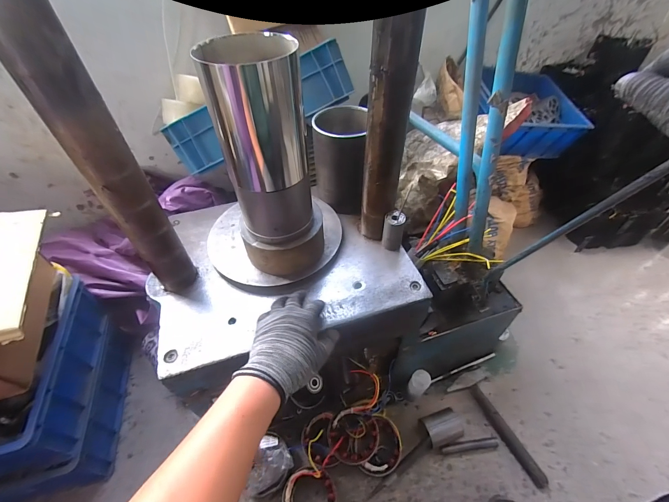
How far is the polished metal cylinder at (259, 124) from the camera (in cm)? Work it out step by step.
Edges: (249, 32), (268, 240)
Real span ≈ 29.8 cm
Apparent span = √((268 - 249)² + (240 - 32)²) = 209 px
Focal length ≈ 310 px
Distance = focal length × real span / apparent span = 310 × 29.8 / 209 = 44.2 cm
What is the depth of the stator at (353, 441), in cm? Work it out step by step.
Edges: (354, 408), (354, 465)
Real span ≈ 13.3 cm
Apparent span = 465 - 408 = 57 px
Distance = focal length × real span / apparent span = 310 × 13.3 / 57 = 72.3 cm
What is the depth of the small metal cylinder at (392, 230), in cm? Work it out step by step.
Edges: (397, 210), (389, 250)
Real span ≈ 8.0 cm
Apparent span = √((397 - 389)² + (250 - 210)²) = 41 px
Distance = focal length × real span / apparent span = 310 × 8.0 / 41 = 60.5 cm
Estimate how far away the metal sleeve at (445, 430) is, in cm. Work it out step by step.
Edges: (428, 434), (462, 420)
Real span ≈ 9.0 cm
Apparent span = √((462 - 428)² + (434 - 420)²) = 37 px
Distance = focal length × real span / apparent span = 310 × 9.0 / 37 = 75.4 cm
